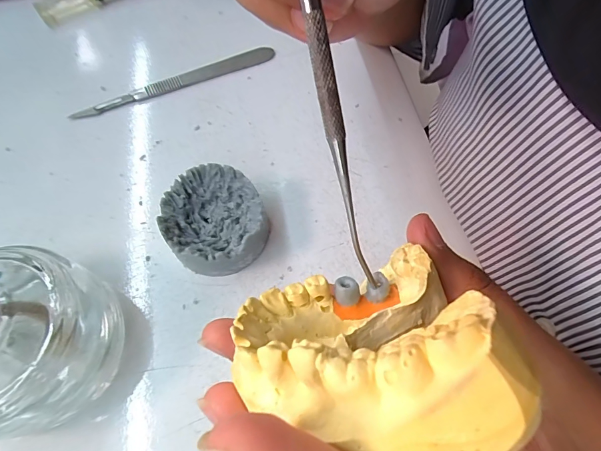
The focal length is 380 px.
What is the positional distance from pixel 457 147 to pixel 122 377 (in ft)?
0.719

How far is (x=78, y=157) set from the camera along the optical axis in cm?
22.8

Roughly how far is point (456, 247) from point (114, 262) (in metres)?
0.191

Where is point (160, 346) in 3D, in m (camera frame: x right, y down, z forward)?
(-0.068, 0.058, 0.181)

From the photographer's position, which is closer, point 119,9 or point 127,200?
point 127,200

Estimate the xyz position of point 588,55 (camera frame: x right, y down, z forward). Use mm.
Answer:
(101, -59, 131)

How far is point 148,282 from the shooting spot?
0.195m

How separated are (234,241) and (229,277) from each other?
1.9 cm

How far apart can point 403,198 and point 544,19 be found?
11.1 centimetres

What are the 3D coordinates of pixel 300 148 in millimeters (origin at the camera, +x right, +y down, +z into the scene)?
(0, -48, 235)

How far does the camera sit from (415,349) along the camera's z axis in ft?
0.211

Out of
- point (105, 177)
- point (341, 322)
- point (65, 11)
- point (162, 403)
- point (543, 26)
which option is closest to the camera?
point (341, 322)

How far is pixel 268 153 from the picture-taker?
0.233 metres

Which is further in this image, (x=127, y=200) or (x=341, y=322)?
(x=127, y=200)

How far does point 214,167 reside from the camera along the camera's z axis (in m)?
0.193

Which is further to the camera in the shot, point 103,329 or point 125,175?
point 125,175

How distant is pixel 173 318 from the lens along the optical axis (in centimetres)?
18.8

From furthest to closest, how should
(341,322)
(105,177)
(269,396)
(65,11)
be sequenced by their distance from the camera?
(65,11) → (105,177) → (341,322) → (269,396)

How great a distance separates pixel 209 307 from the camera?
19.1cm

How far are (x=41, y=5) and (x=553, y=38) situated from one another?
334 mm

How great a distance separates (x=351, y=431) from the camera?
0.212ft

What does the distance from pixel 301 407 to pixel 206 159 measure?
0.183m

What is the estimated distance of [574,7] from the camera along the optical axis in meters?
0.135
